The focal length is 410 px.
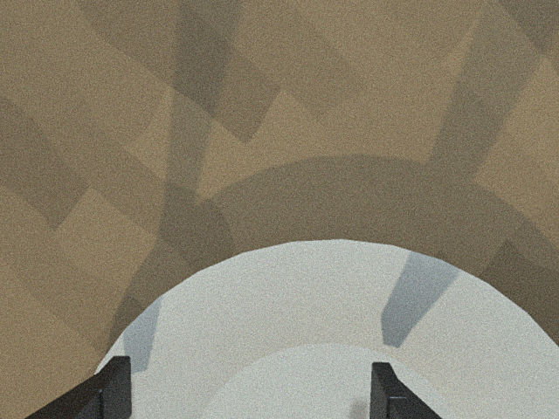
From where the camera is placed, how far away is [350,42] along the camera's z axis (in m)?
0.14

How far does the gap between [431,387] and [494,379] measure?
0.02m

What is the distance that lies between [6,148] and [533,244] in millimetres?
184

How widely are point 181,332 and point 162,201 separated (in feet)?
0.15

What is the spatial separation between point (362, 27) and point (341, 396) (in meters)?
0.12

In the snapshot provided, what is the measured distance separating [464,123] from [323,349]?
0.09m

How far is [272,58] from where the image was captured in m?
0.14

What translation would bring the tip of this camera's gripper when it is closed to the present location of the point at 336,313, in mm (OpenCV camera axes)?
(28, -22, 6)

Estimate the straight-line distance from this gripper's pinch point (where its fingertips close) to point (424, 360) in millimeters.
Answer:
59

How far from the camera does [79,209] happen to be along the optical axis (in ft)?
0.48

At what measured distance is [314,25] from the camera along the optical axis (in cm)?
13.5

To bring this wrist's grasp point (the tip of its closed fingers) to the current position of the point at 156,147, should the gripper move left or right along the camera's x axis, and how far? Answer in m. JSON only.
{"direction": "left", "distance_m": 0.033}

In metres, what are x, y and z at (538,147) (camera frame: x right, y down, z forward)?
(0.085, -0.021, 0.136)

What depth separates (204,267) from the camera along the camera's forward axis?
0.477 ft

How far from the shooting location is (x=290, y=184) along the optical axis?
0.14 m

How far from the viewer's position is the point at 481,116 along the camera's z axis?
13.6 centimetres

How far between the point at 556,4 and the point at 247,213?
4.72 inches

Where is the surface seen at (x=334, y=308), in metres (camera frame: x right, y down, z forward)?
(0.018, 0.032, 0.134)

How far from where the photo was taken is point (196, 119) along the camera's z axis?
0.458 feet

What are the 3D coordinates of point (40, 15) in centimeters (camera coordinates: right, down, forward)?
(-8.0, -6.5, 13.8)

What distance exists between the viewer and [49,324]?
0.15m
